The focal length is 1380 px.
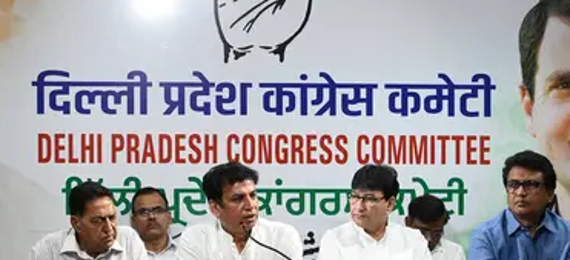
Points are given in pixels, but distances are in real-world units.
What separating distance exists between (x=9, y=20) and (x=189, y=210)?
1.34 m

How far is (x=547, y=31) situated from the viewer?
7443 mm

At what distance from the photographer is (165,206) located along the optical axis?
7.12 metres

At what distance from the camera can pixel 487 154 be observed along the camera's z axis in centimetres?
737

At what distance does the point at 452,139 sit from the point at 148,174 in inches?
63.8

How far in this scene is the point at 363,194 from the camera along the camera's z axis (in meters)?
6.75

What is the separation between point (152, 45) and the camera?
23.4 ft

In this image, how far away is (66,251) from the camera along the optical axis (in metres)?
6.50

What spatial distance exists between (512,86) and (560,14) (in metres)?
0.48

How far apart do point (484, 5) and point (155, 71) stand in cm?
179

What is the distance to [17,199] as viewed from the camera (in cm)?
705

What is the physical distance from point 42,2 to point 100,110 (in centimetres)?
63

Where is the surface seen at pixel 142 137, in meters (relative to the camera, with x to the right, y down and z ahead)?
(-0.74, 0.04, 7.14)

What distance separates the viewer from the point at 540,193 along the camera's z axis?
21.4 ft

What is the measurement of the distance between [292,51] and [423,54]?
0.70 m

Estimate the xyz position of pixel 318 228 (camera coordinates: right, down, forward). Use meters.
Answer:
(0.18, 0.51, 7.23)

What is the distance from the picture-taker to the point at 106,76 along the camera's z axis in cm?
710

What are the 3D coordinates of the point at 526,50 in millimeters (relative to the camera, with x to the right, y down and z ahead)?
(1294, -429, 7407)
